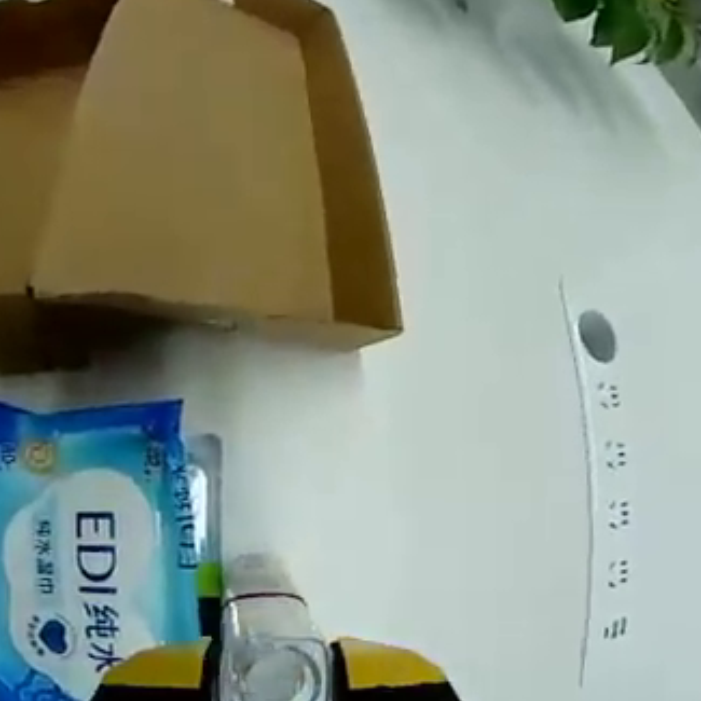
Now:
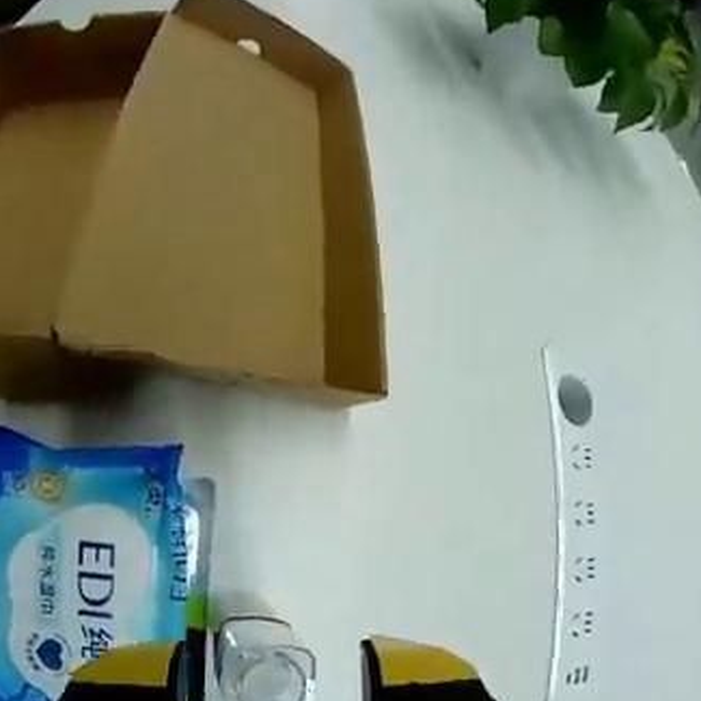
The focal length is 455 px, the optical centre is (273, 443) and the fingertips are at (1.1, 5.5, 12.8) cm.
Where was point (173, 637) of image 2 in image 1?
[186, 610]
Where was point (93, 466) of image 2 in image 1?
[86, 430]
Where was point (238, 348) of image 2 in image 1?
[234, 287]
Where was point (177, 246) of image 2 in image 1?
[159, 190]
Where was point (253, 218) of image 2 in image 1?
[240, 159]
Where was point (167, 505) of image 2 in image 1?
[168, 466]
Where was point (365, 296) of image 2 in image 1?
[369, 230]
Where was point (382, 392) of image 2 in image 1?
[396, 328]
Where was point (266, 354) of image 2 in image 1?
[265, 292]
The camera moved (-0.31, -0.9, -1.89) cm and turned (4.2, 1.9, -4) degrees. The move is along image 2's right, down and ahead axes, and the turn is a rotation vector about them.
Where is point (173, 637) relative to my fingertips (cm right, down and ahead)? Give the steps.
Match in image 1: (186, 610)
Lens distortion: too large to triangulate
Estimated depth ≈ 19.6 cm
Right of the camera ≈ -4.7 cm
Down from the camera ≈ 9.1 cm
From the fingertips = (right, down, depth) - fingertips = (-4.7, 9.1, 19.6) - (1.1, 5.5, 12.8) = (-5.8, 3.6, 6.8) cm
Between the fingers? no
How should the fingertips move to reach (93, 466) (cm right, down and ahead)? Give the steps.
Match in image 1: (86, 430)
Lens distortion: small
Corrected for the turn = (86, 430) rotated by (-4.2, -1.9, 4) degrees = (68, 450)
Parallax in x = 68 - 93 = -25 px
Pixels from centre = 68 - 273 = -205 px
Depth = (focal length · move right - pixels from centre · move ahead) / parallax = (455 · (-0.31) - (-205) · (-1.89)) / (-25) = (-141.05 - 387.45) / (-25) = -528.5 / (-25) = 21.1 cm
Right of the camera ≈ -8.8 cm
Down from the camera ≈ 1.2 cm
From the fingertips = (right, down, depth) - fingertips = (-8.8, 1.2, 21.1) - (1.1, 5.5, 12.8) = (-9.9, -4.3, 8.3) cm
Between the fingers? no
